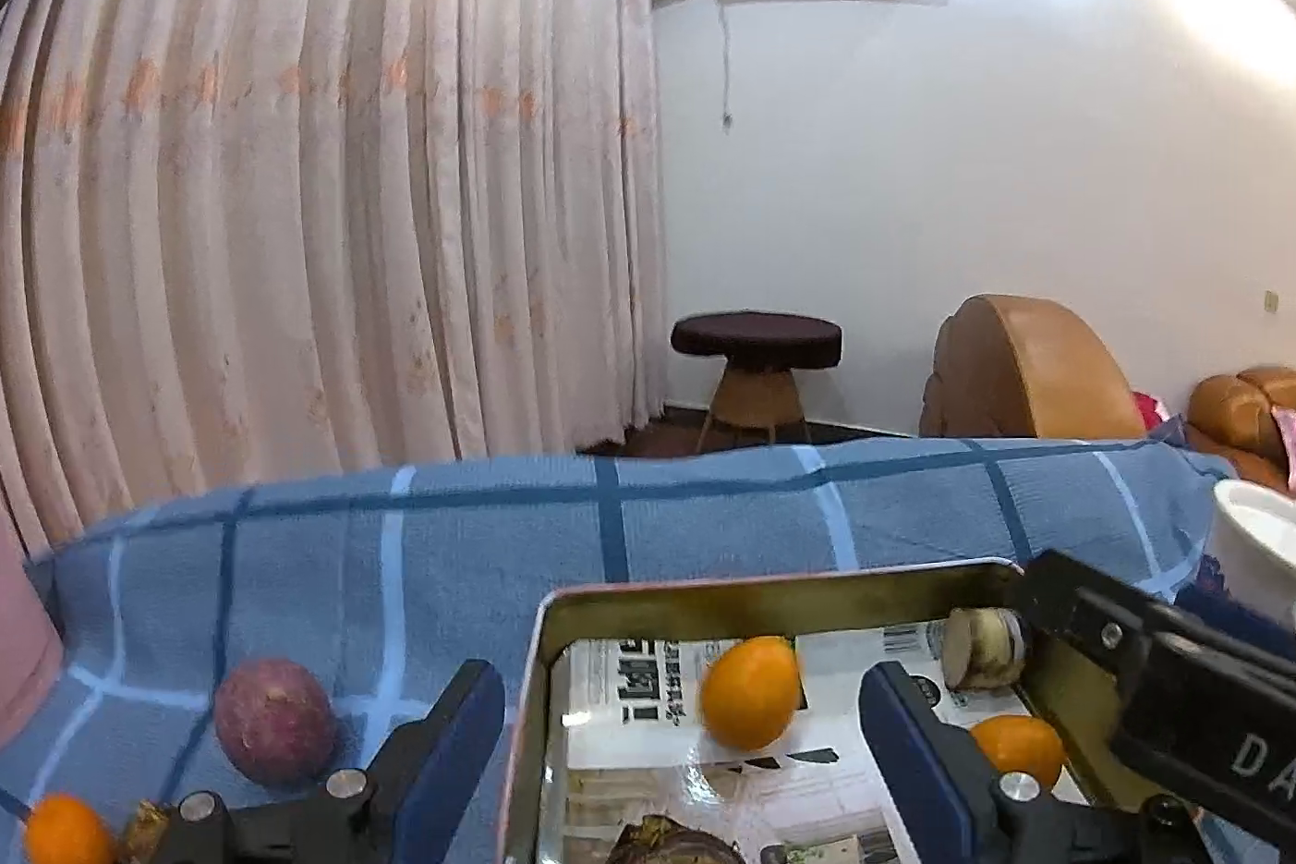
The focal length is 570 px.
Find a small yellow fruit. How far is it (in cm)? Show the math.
Position in the image: (752, 687)
Endpoints: (711, 734), (794, 652)
Size in the image = √((794 − 711)² + (734 − 652)²) = 117 px
True size ≈ 4.1 cm
Distance from the camera = focal length × true size / size in the image = 570 × 4.1 / 117 = 20.0 cm
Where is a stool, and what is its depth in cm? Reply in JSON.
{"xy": [762, 346], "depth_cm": 185.0}
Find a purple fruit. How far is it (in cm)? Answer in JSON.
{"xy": [274, 721], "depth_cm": 15.1}
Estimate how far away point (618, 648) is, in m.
0.227
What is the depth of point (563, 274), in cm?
182.9
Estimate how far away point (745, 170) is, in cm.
208.1
